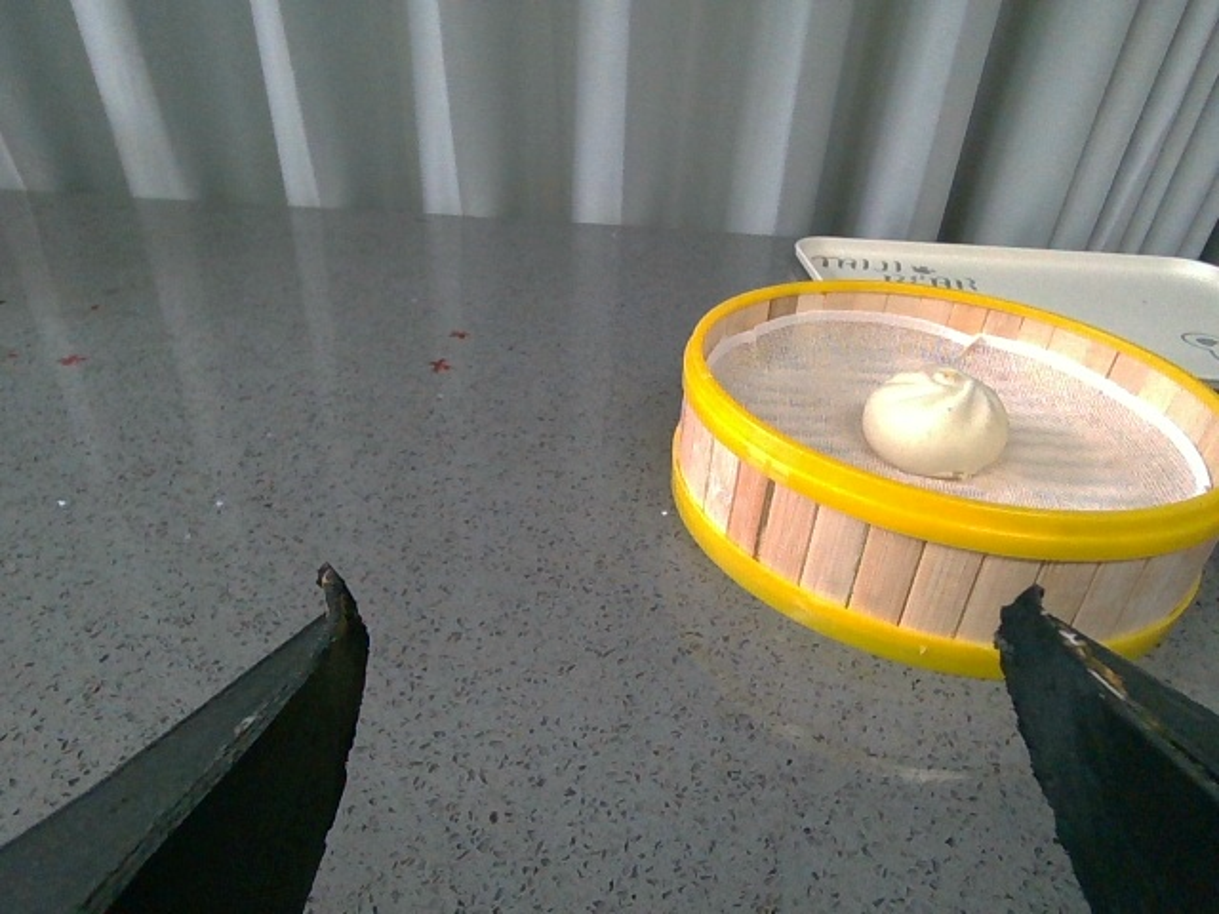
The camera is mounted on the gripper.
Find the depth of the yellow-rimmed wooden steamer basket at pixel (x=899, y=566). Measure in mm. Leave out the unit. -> 247
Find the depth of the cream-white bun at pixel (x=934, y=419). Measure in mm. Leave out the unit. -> 309
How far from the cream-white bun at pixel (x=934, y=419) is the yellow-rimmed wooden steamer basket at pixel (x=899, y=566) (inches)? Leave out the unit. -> 3.5
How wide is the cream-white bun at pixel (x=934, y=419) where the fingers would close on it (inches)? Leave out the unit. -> 2.3
